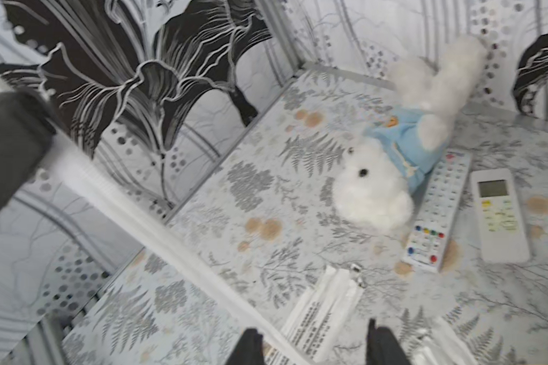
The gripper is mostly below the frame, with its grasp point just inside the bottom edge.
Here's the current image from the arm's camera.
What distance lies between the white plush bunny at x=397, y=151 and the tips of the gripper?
16.7 inches
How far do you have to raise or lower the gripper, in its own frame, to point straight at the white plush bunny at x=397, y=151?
5.8 inches down
